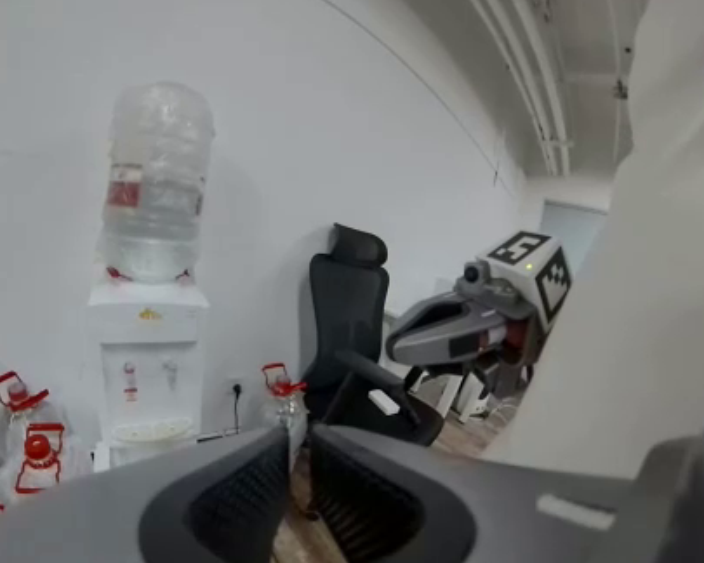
Which is nearest the camera out of point (162, 459) and the dispenser at pixel (146, 367)?
Answer:
Point (162, 459).
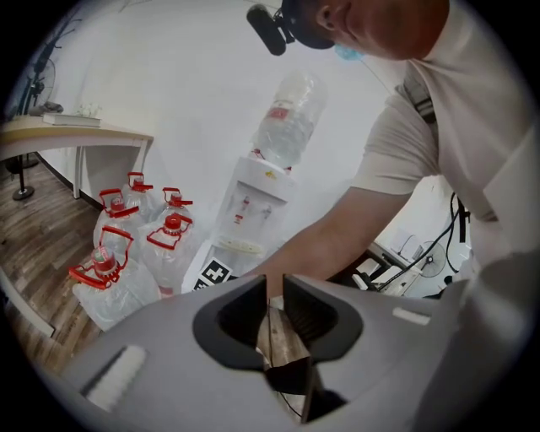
Which is nearest the camera out of point (318, 207) and point (245, 142)?
Answer:
Point (245, 142).
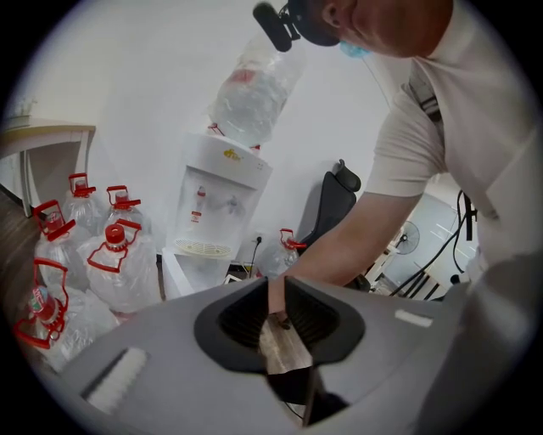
Which is nearest the camera out of point (327, 227) and point (308, 147)?
Answer:
Point (308, 147).
